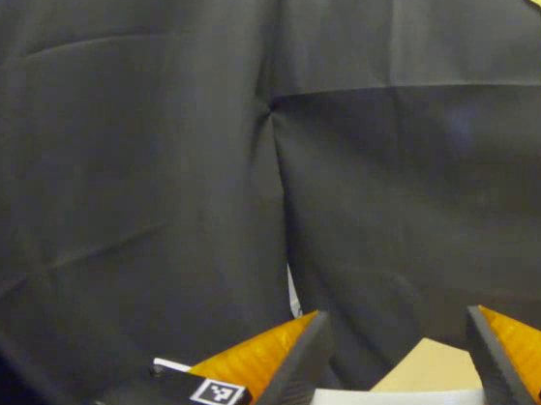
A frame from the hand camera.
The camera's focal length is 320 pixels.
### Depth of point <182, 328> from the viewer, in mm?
620 millimeters

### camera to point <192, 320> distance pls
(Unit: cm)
63.2 centimeters

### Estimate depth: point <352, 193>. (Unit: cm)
56.1 centimeters

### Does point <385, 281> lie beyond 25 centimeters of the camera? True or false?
true

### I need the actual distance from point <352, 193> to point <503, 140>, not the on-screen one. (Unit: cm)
29.4 centimeters

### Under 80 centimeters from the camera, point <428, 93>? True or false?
true

